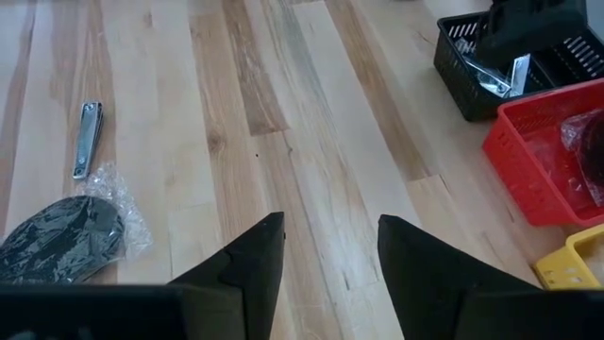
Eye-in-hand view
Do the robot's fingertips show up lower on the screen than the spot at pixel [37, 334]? no
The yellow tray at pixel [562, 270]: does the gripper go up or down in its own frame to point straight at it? down
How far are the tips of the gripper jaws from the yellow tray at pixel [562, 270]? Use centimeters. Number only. 23.2
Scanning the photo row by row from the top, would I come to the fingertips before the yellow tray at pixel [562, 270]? yes
